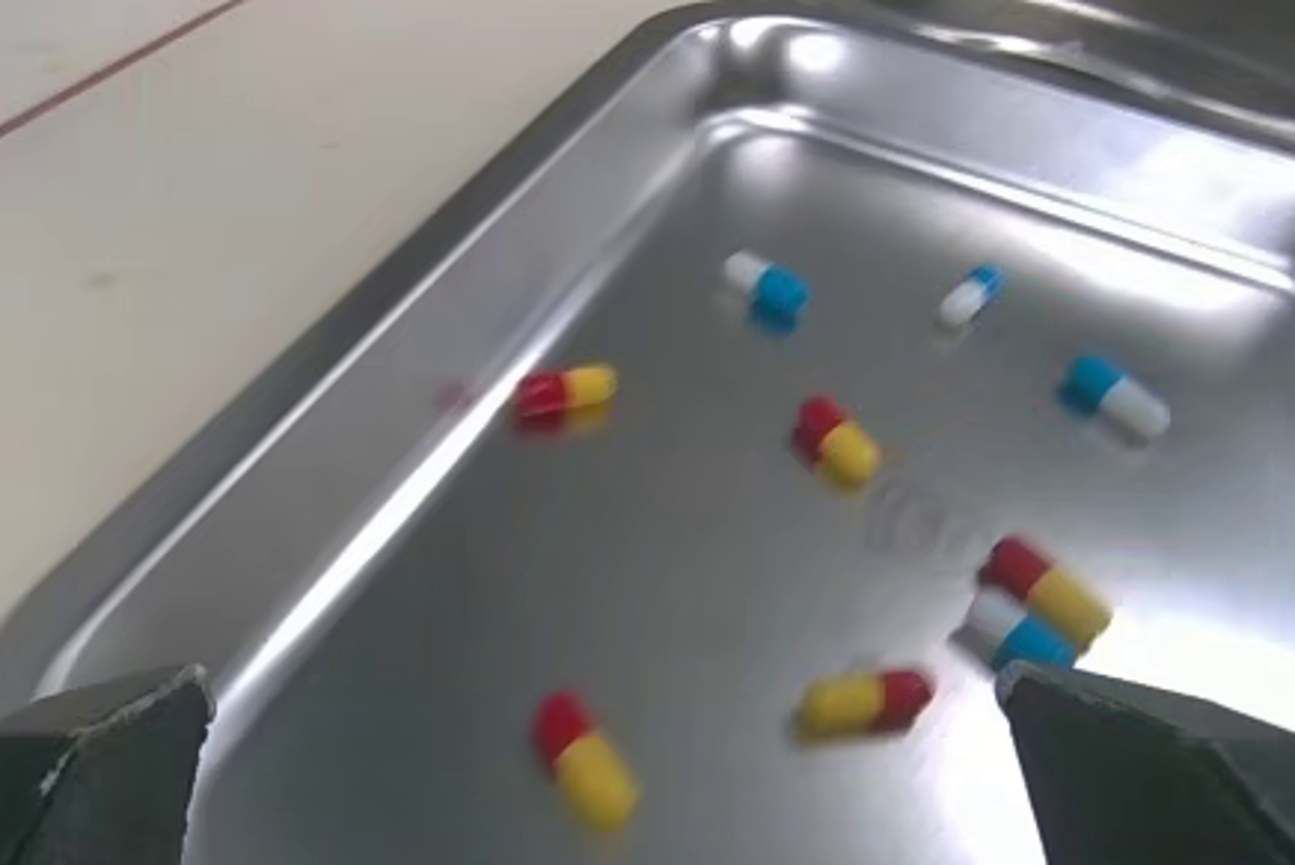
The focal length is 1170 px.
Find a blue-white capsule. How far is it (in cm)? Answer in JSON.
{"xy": [1094, 387], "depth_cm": 24.1}
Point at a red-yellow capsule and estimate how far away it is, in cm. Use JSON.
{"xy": [833, 444], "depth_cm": 22.4}
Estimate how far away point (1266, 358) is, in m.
0.258
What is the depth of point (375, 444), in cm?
20.7
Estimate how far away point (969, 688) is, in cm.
19.2
